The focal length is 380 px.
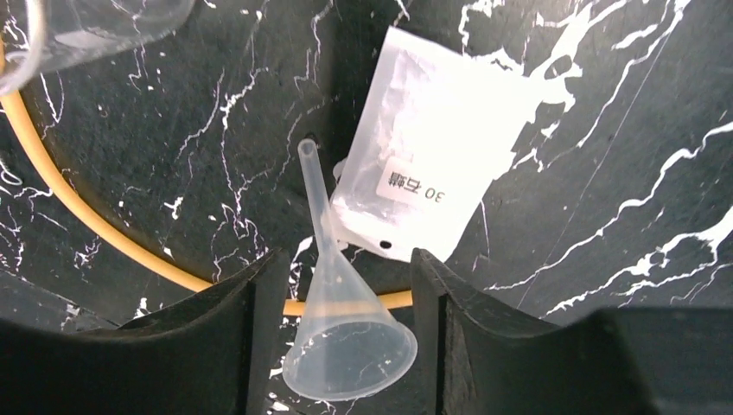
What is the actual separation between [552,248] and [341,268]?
0.315 ft

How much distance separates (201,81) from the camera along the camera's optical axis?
150mm

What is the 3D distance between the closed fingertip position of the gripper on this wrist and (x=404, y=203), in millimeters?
35

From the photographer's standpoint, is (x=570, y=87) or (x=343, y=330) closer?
(x=570, y=87)

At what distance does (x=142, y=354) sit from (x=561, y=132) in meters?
0.145

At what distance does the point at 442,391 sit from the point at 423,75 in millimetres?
102

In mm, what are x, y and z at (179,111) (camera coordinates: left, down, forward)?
(80, -43, 159)

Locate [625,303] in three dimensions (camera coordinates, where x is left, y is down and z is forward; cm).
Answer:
(-12.5, 4.4, 17.9)

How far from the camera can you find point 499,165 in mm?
150

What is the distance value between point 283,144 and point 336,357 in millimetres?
92

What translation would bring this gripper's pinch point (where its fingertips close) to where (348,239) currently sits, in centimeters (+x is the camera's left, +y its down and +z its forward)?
(0.1, -0.4, 3.2)

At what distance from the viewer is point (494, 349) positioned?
2.10 inches

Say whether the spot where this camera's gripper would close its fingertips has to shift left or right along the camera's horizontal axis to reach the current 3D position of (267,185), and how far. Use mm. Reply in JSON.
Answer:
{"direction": "left", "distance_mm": 38}

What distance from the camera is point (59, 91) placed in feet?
0.532

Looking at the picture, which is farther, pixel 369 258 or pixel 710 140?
pixel 369 258

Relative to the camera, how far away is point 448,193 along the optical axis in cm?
15.8

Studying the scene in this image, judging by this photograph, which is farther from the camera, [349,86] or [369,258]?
[369,258]

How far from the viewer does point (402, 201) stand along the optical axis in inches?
6.44

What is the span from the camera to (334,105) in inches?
5.79

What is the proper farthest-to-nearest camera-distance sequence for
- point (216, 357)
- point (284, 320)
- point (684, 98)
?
point (284, 320)
point (684, 98)
point (216, 357)

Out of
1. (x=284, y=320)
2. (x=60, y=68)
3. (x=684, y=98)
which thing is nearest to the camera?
(x=684, y=98)

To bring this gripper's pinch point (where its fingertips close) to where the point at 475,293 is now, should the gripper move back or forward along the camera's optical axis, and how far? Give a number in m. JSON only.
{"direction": "back", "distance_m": 0.055}

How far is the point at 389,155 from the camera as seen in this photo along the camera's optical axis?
0.500 feet

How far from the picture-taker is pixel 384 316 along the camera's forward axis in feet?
0.559

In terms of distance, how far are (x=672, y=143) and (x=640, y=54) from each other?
0.037 metres

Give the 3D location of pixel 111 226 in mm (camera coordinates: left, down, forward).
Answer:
(140, 9, 204)

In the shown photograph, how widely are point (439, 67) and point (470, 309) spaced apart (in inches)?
3.45
